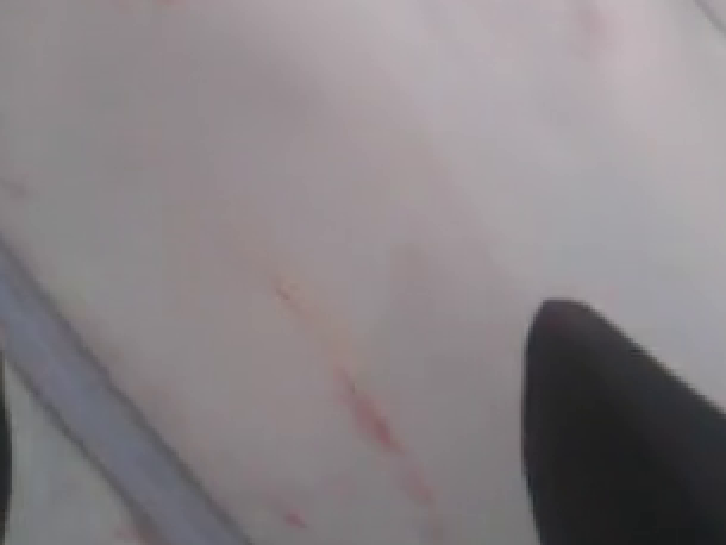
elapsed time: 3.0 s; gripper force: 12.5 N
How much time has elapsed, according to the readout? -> The elapsed time is 3.0 s.
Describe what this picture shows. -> It is a blurry close-up of a pale surface with reddish marks, crossed by a bluish-grey strip at the lower left, with a dark, rounded-tip shape at the lower right.
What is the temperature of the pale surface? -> Can't tell from the photo.
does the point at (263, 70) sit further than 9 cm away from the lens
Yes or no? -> yes
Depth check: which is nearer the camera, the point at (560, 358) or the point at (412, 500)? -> That's the point at (560, 358).
